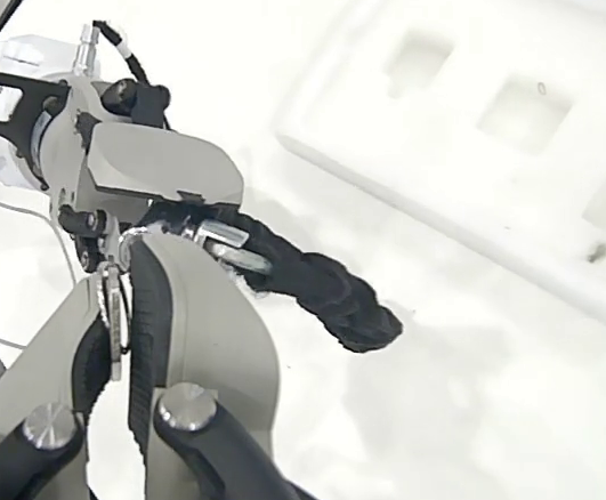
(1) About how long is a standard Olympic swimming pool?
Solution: 50 metres.
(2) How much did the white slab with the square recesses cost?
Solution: I can't tell from the photo.
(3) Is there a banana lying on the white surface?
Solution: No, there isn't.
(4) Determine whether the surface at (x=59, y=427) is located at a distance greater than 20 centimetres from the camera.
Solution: no
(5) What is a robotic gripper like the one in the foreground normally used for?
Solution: It is used for grasping, holding and moving objects.
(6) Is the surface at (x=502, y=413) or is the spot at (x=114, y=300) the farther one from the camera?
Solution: the surface at (x=502, y=413)
